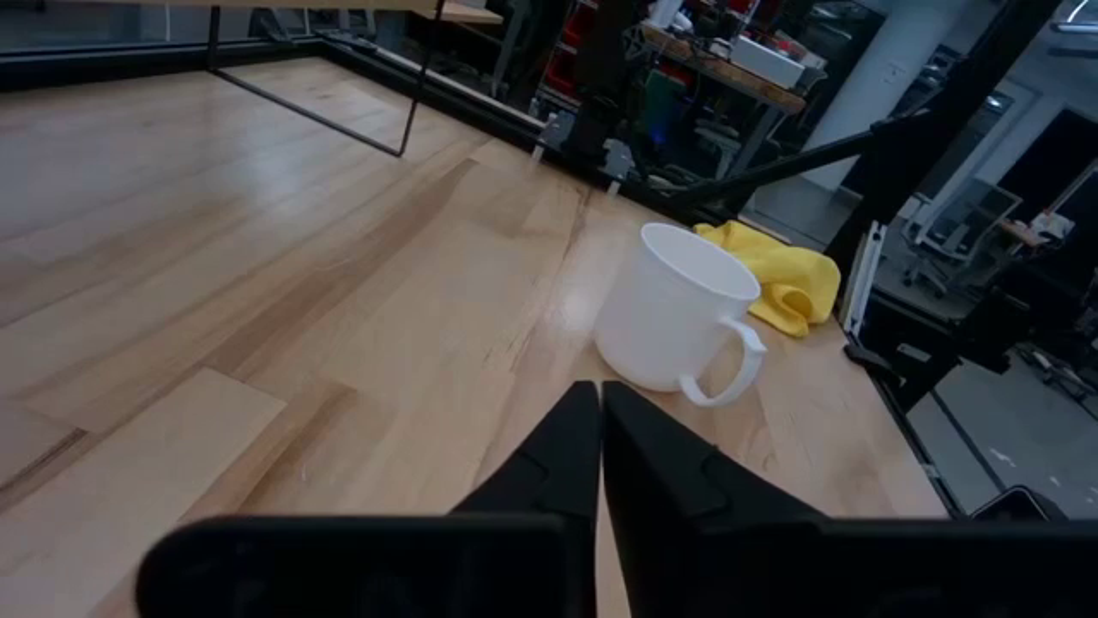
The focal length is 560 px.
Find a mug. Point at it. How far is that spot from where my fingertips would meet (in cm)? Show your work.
Where the fingertips would meet: pixel (604, 412), depth ~ 11.0 cm
Mug: pixel (676, 318), depth ~ 34.1 cm
Forward = object depth - fingertip depth = 34.1 - 11.0 = 23.1 cm
Right of the fingertips ~ 6.6 cm
Down from the fingertips ~ -1.7 cm
Total distance = sqrt(forward**2 + right**2 + down**2) = sqrt(23.1**2 + 6.6**2 + (-1.7)**2) = 24.1 cm
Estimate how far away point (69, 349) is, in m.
0.238
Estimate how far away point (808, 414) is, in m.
0.454
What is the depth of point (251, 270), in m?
0.326
